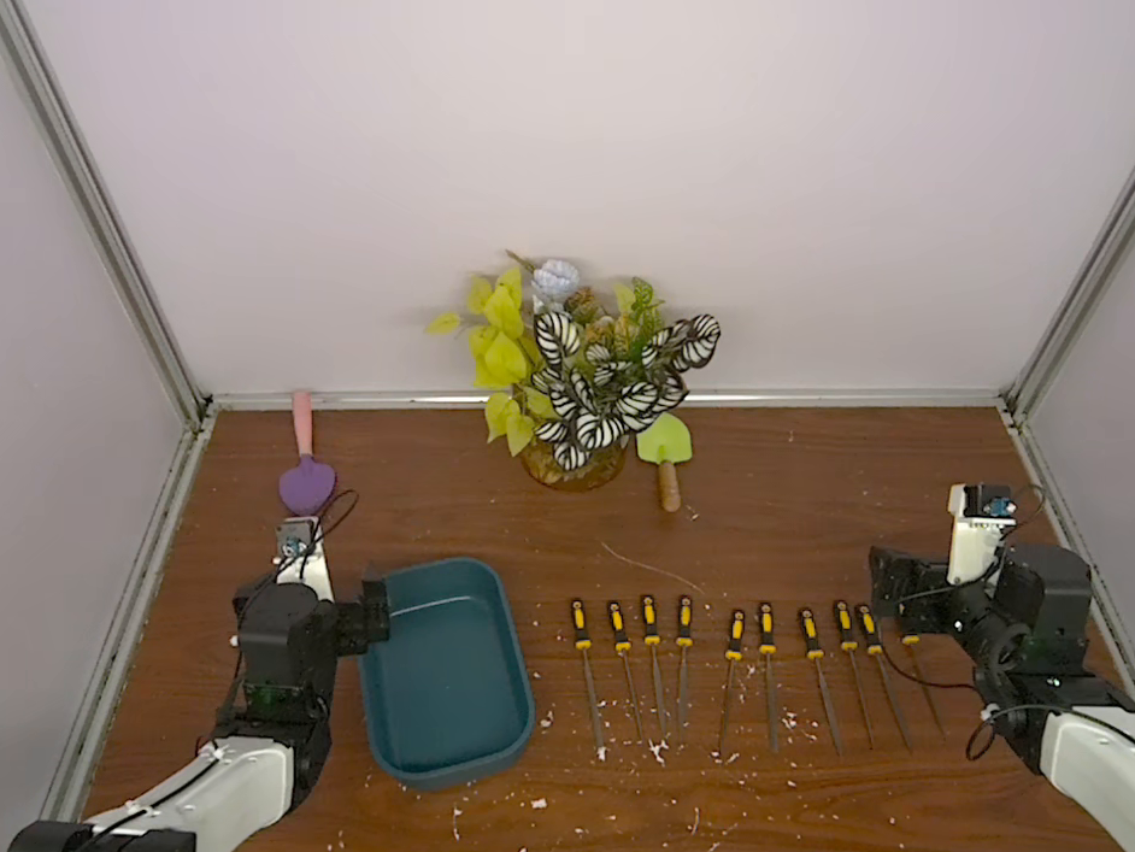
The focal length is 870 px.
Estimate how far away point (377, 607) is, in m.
0.842
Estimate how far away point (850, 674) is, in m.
0.965
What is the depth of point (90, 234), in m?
1.021
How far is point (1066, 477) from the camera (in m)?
1.205
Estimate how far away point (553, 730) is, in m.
0.929
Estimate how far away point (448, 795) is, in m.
0.880
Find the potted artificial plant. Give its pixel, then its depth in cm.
(568, 374), 90.1 cm
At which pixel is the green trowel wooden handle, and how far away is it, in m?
(669, 444), 1.193 m
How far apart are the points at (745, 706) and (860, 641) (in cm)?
16.4
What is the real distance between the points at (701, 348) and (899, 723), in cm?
45.6
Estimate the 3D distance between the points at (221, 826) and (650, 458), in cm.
74.6
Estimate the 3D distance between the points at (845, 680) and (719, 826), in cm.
22.1
